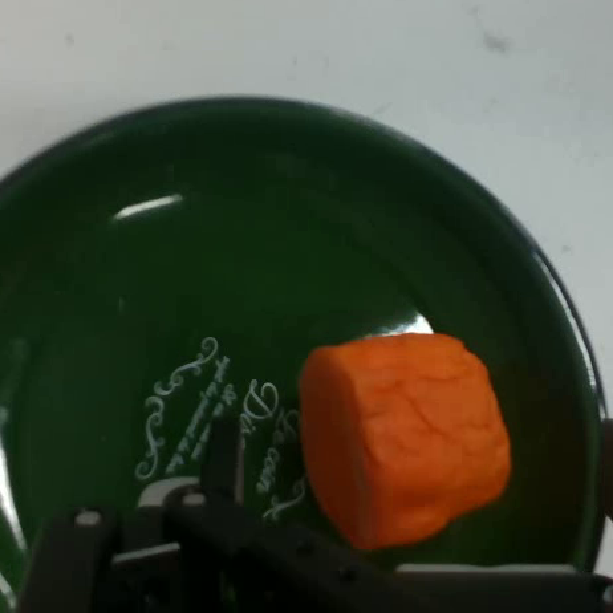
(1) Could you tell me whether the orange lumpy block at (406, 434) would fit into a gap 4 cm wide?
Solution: no
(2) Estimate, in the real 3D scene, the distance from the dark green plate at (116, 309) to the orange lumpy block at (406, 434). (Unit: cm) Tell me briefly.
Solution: It's about 11.6 cm.
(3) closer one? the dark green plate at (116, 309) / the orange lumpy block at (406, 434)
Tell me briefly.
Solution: It looks like the orange lumpy block is nearer.
